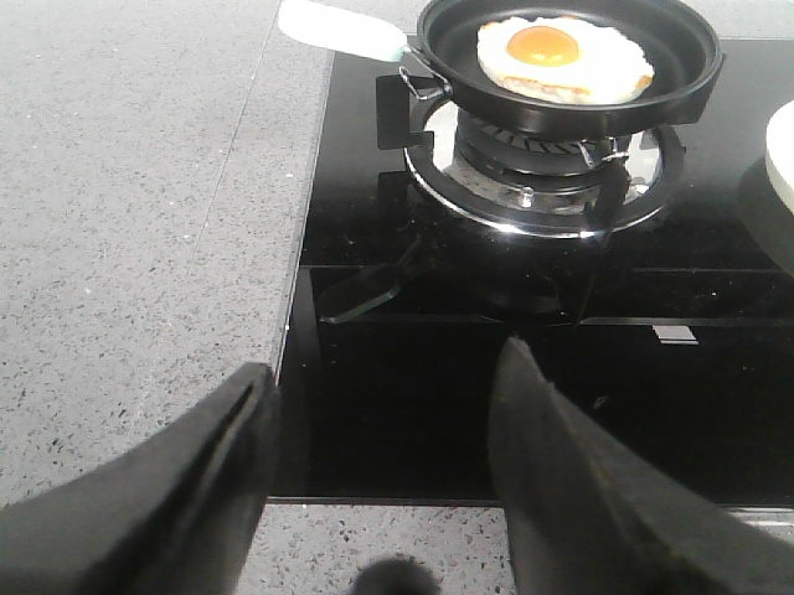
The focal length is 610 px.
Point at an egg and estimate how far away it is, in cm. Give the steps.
Pixel: (563, 58)
Opposite edges: (479, 60), (645, 60)
Apparent size = 645 − 479 = 166 px
True size ≈ 9.3 cm
Distance from the camera = focal length × true size ÷ apparent size = 610 × 9.3 ÷ 166 = 34.2 cm
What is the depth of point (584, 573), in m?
0.081
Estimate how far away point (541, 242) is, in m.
0.346
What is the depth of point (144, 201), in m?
0.379
